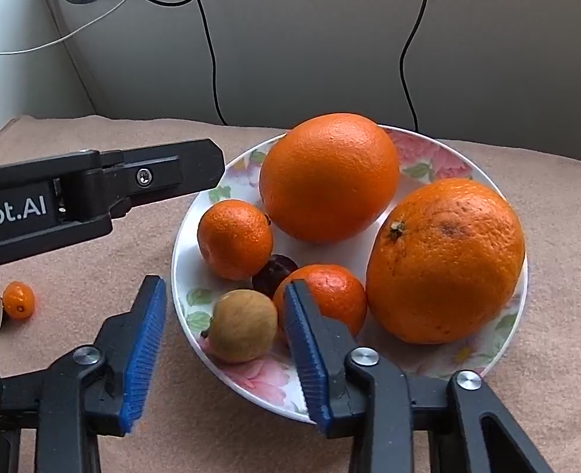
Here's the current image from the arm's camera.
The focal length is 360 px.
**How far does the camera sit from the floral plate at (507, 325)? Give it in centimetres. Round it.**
14

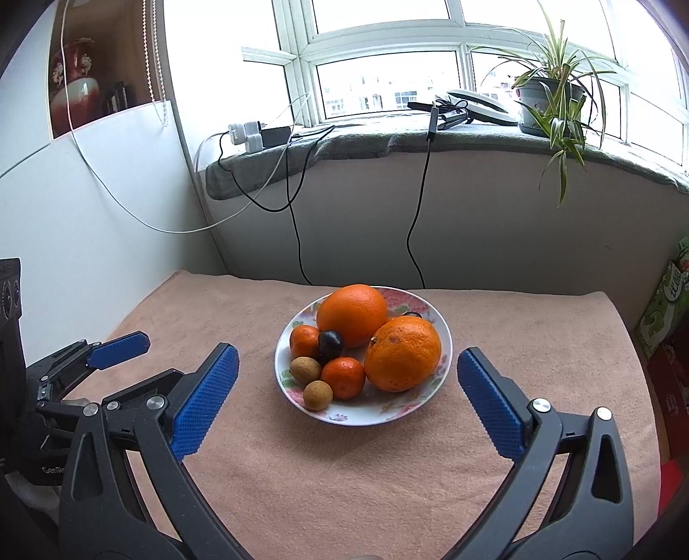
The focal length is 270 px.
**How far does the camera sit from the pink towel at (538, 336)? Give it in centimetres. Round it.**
25

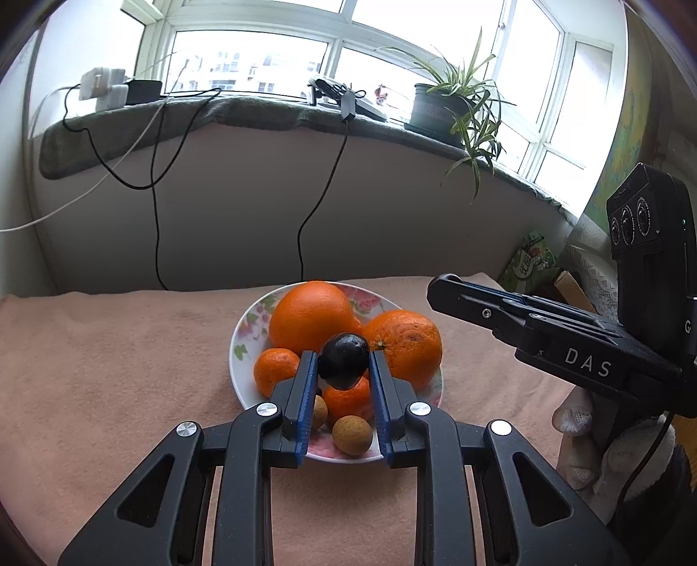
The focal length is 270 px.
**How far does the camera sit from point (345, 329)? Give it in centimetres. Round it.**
21

